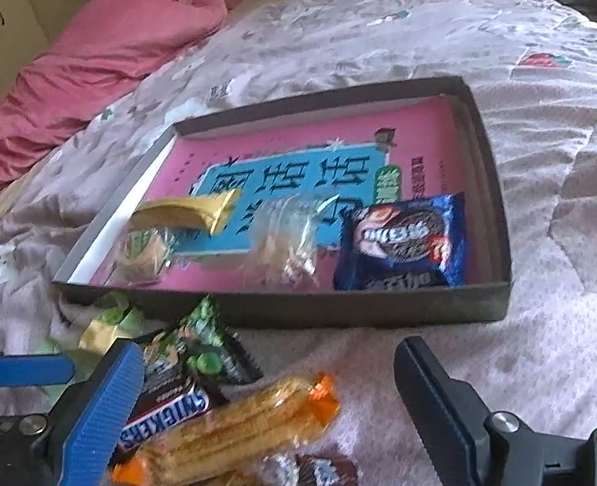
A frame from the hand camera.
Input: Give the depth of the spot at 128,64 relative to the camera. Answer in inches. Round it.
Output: It's about 30 in away.
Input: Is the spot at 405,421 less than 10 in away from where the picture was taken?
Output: Yes
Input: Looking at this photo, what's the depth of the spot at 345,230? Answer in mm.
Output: I'd estimate 215 mm.
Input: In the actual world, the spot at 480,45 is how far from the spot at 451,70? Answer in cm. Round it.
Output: Just about 11 cm.
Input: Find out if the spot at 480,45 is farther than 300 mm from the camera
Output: Yes
